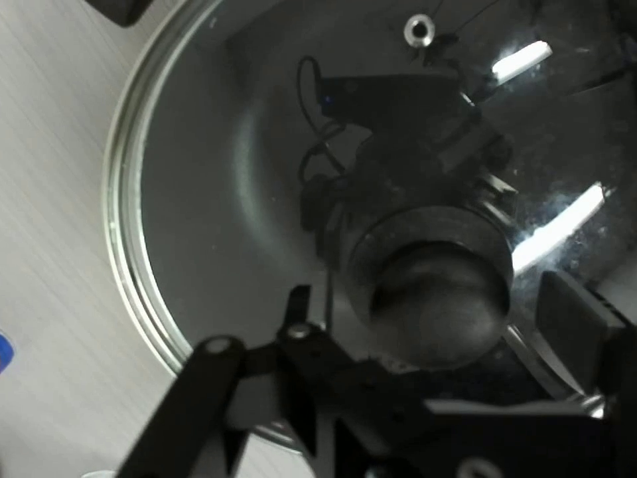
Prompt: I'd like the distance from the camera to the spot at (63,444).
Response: 443 millimetres

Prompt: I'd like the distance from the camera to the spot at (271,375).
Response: 112 millimetres

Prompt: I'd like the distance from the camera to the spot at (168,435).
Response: 88 millimetres

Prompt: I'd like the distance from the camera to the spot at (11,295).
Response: 379 millimetres

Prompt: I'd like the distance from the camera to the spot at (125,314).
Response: 376 millimetres

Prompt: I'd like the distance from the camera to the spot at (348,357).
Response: 109 millimetres

